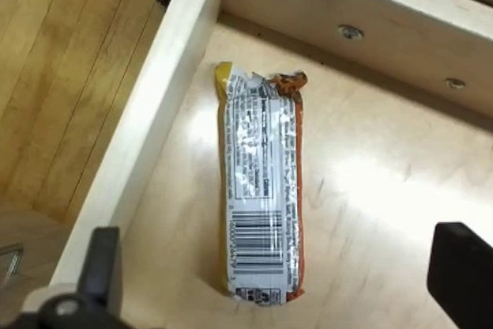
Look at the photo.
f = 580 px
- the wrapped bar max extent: 0.12 m
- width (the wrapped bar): 0.04 m
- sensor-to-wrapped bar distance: 0.29 m
